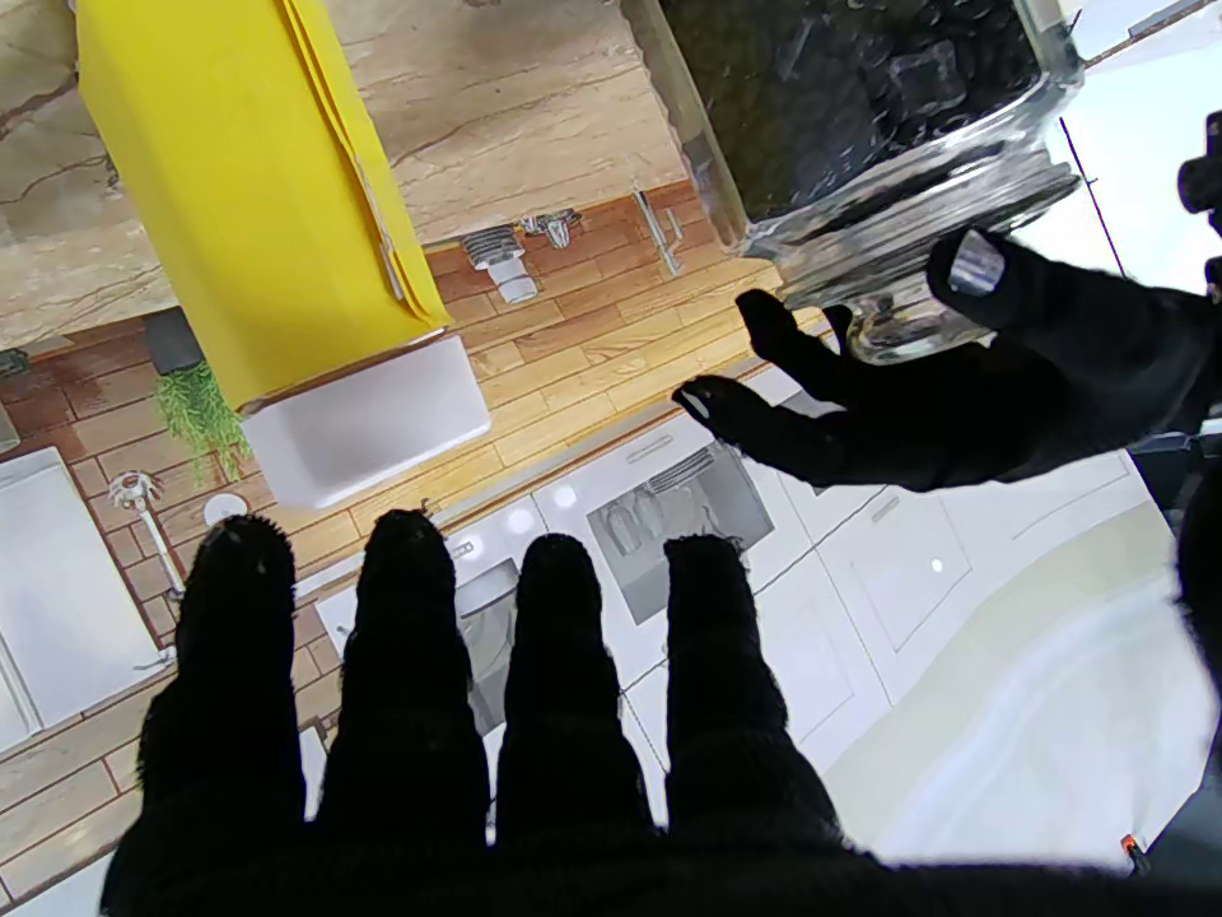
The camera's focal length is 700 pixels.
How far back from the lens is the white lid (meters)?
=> 0.191
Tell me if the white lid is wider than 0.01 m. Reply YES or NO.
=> YES.
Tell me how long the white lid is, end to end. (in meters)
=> 0.068
